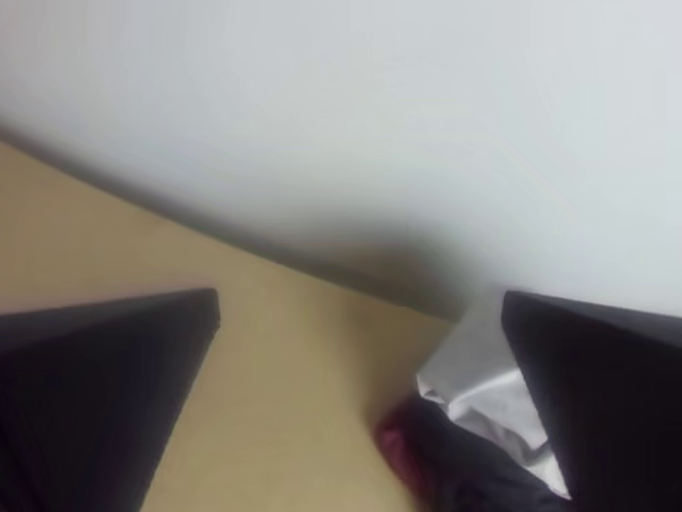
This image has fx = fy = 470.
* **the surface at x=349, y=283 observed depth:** 757 millimetres
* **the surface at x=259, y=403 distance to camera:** 448 millimetres
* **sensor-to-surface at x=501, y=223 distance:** 622 millimetres
